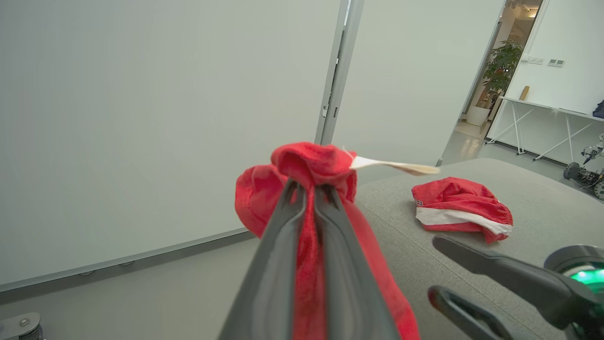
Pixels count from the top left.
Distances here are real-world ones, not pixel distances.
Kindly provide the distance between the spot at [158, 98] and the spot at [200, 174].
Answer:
0.214 meters
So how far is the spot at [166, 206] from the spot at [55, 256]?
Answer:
0.255 meters
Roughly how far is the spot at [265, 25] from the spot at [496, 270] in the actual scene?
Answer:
0.615 meters
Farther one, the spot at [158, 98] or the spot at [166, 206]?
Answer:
the spot at [166, 206]
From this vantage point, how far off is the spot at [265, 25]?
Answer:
0.552 meters
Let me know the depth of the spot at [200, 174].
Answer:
0.612 meters
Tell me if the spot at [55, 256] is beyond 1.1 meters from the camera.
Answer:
no
